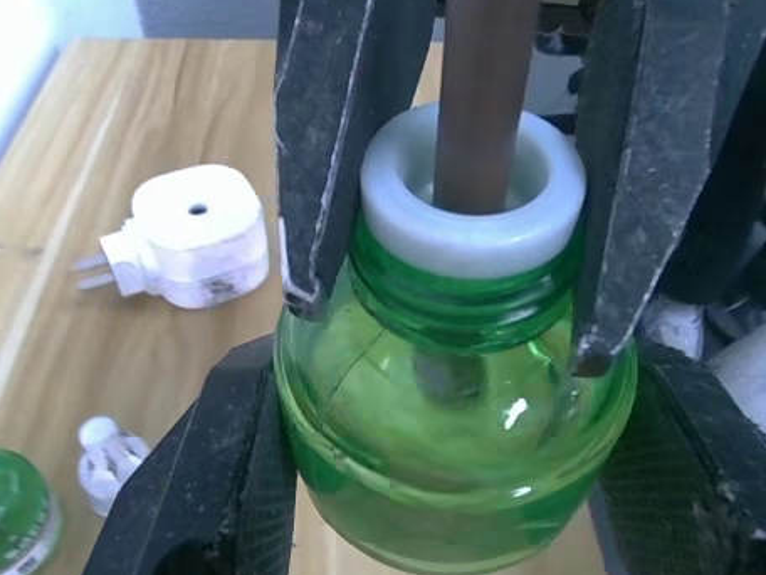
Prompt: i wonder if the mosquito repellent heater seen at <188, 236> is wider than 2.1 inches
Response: yep

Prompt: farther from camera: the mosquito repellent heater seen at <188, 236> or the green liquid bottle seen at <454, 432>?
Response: mosquito repellent heater

